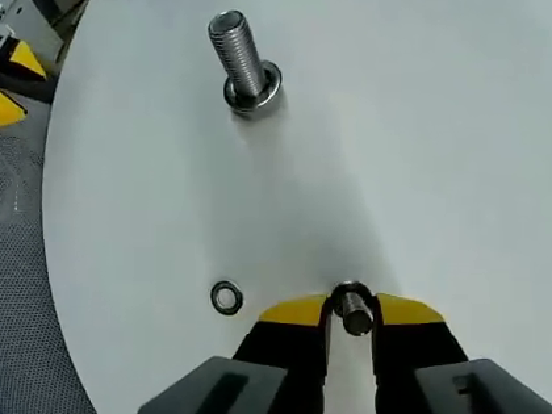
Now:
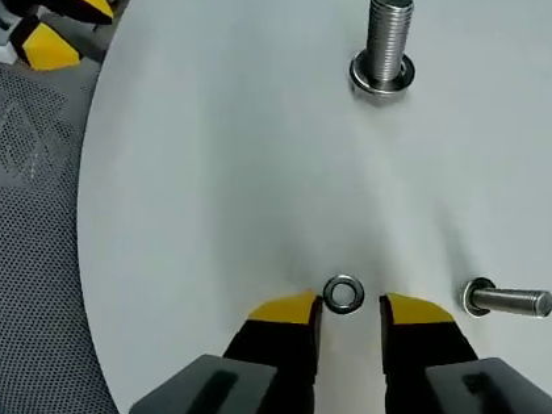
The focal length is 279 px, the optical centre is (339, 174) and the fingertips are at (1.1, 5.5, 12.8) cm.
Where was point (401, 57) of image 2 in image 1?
[262, 69]
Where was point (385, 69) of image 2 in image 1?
[251, 83]
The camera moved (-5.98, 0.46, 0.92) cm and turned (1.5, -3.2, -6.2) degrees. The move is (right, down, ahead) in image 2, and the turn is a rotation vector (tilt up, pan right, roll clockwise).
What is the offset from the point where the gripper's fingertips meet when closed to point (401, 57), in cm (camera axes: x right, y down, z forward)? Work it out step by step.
In image 1: (262, 69)
Lens distortion: too large to triangulate
Depth ~ 13.3 cm
Right of the camera ~ 3.2 cm
Down from the camera ~ -6.1 cm
From the fingertips = (right, down, depth) - fingertips = (3.2, -6.1, 13.3) - (1.1, 5.5, 12.8) = (2.1, -11.6, 0.5) cm
Between the fingers? no
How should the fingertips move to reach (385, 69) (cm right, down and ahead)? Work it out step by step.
In image 1: (251, 83)
Lens distortion: too large to triangulate
Depth ~ 13.8 cm
Right of the camera ~ 2.4 cm
Down from the camera ~ -5.6 cm
From the fingertips = (right, down, depth) - fingertips = (2.4, -5.6, 13.8) - (1.1, 5.5, 12.8) = (1.3, -11.1, 1.0) cm
Between the fingers? no
